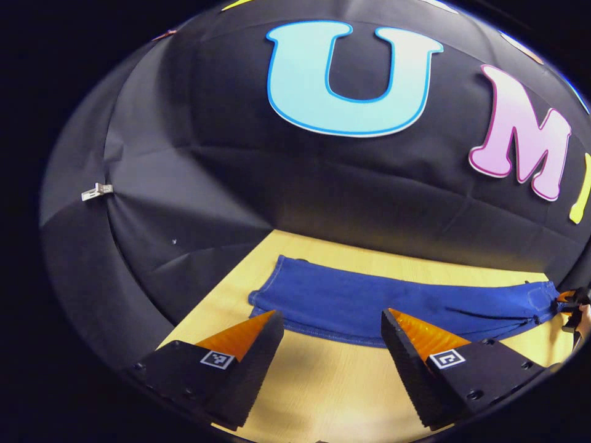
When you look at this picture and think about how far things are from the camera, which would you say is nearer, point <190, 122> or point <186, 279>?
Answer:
point <190, 122>
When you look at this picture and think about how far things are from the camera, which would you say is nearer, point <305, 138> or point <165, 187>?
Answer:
point <305, 138>
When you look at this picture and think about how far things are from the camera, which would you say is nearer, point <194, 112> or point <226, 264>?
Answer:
point <194, 112>
